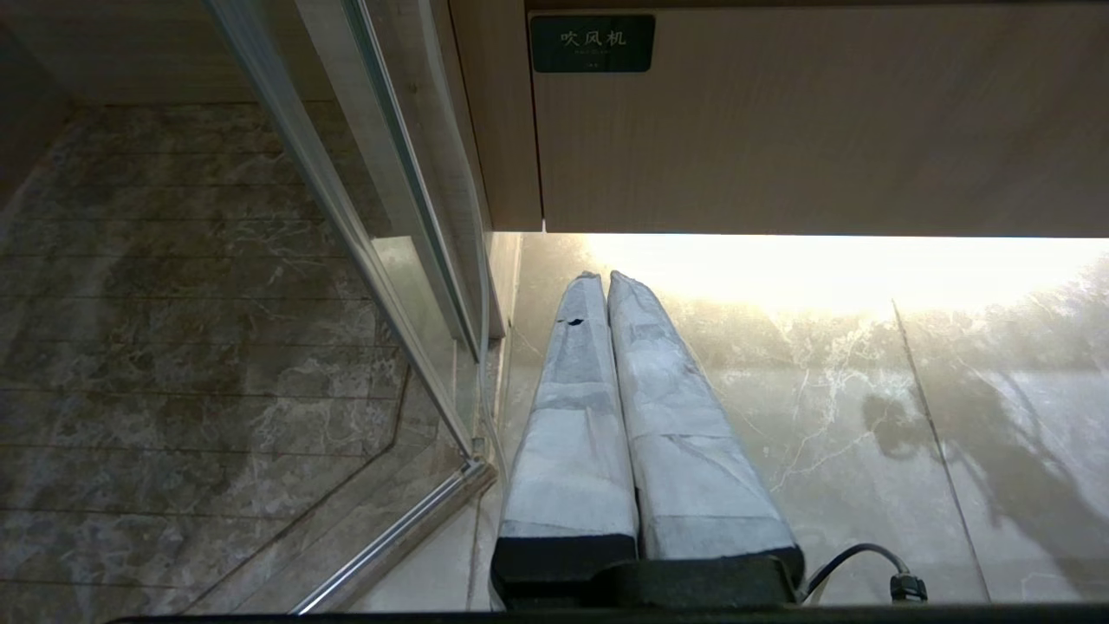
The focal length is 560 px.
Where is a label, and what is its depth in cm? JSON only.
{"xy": [592, 43], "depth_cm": 43.2}
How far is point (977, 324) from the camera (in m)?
0.736
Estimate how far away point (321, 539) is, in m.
0.613
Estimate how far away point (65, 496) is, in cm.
64.0
